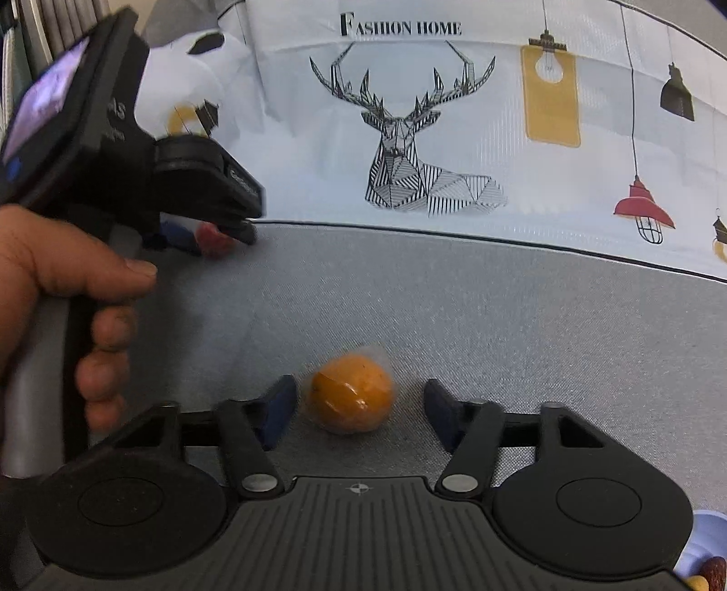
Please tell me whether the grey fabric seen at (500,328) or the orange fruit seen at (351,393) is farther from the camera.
The grey fabric.
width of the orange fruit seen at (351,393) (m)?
0.041 meters.
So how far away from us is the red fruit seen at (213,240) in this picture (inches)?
9.8 inches.
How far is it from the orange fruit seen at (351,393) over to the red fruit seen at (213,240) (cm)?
17.6 centimeters.
